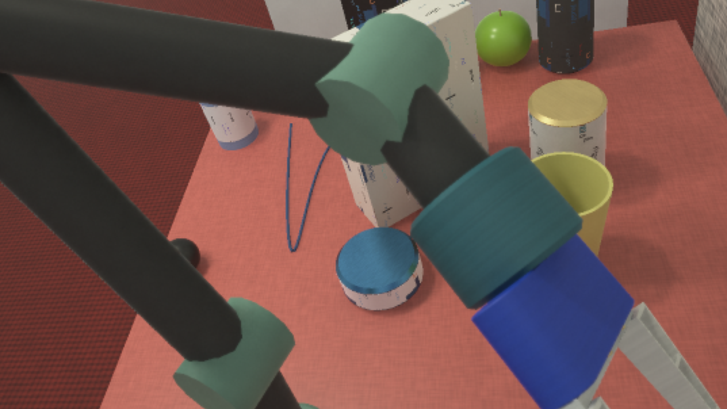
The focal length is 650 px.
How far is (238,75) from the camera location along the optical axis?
0.32 meters

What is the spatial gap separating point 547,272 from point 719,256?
0.39m

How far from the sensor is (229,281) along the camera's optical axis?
0.72m

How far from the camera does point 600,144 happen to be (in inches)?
25.38

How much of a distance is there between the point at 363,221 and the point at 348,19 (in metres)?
0.25

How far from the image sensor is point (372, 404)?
581 millimetres

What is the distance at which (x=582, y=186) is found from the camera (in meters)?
0.60

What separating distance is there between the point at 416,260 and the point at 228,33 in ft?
1.21

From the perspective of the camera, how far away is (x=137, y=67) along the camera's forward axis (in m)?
0.31

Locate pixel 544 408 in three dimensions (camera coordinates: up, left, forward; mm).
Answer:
(-83, -74, 272)

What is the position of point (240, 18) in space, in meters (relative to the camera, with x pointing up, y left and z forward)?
(0.794, 0.526, 2.706)

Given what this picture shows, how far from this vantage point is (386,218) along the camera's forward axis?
712 millimetres

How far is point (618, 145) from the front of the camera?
0.73 metres

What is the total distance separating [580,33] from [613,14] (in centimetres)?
48.9

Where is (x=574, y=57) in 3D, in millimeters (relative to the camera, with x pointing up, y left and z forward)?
(185, -266, 816)

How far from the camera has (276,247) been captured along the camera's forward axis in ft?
2.42

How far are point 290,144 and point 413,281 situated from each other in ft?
1.01
